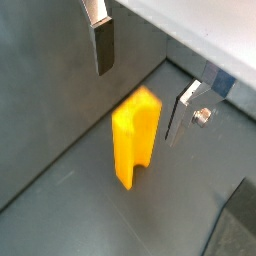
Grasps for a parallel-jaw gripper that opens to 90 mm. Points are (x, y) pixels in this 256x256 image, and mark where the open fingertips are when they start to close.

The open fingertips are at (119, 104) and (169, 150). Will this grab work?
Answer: Yes

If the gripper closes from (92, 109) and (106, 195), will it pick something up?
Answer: No

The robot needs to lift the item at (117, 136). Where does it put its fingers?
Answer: [[107, 138], [160, 123]]

